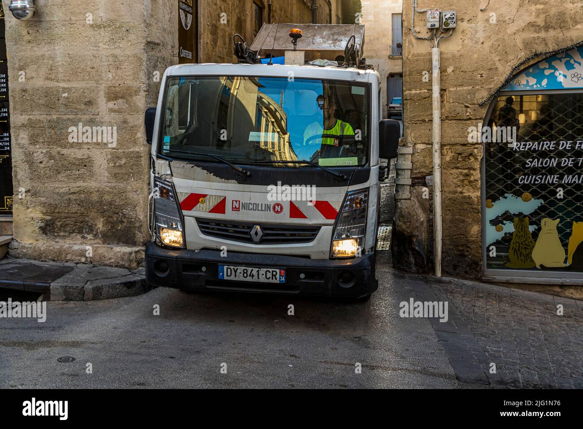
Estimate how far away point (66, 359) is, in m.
4.434
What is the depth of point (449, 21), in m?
7.547
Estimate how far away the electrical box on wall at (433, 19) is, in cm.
753.5
